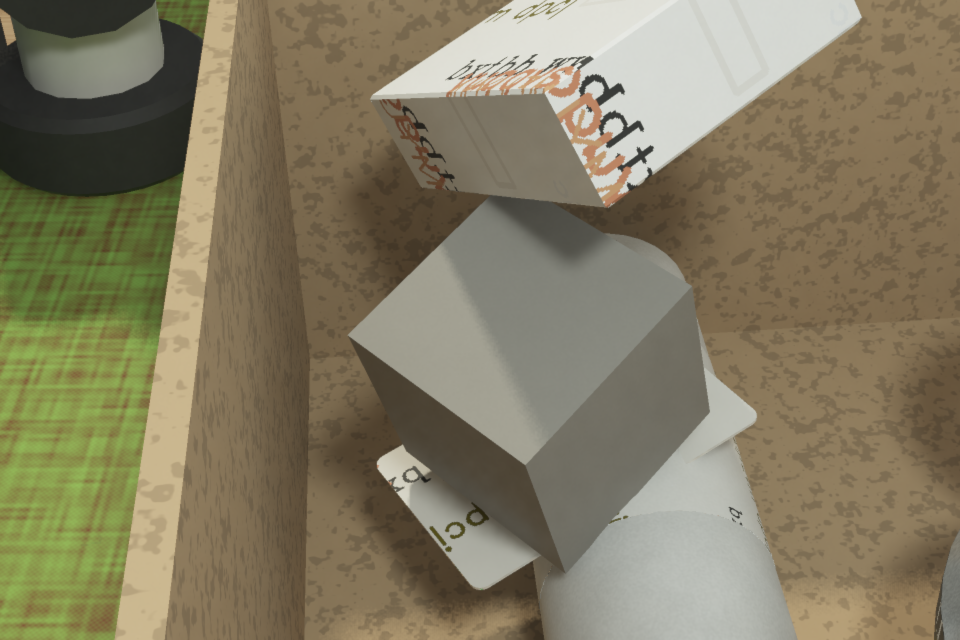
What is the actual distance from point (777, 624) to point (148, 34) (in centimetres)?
35.3

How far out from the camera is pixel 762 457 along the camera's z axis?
0.444m

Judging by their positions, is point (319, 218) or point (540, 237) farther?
point (319, 218)

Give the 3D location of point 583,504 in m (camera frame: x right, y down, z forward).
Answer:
(0.024, 0.042, 0.330)

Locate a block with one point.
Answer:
(538,370)

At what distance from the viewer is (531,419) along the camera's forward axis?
30.4 centimetres

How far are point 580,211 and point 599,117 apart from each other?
172 millimetres

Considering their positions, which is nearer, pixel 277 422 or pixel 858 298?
pixel 277 422

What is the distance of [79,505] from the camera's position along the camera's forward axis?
1.435 ft

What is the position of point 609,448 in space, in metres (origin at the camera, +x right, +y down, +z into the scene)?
(0.029, 0.029, 0.325)

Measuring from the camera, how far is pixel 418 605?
0.401m

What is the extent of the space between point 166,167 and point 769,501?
0.276 metres

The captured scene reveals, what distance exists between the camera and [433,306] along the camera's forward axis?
0.326m

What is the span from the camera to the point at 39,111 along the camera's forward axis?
1.811 feet

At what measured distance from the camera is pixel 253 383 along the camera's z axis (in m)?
0.306

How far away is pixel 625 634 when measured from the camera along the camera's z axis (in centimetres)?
32.5

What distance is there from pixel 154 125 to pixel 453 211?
0.529 ft

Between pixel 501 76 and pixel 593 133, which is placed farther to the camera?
pixel 501 76
